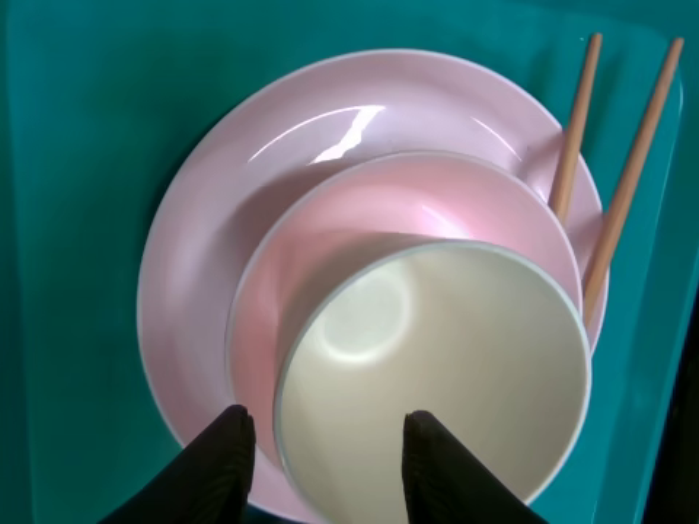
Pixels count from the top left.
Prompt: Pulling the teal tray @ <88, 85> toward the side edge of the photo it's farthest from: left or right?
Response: right

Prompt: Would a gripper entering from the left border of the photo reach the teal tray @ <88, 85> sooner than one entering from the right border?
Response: yes

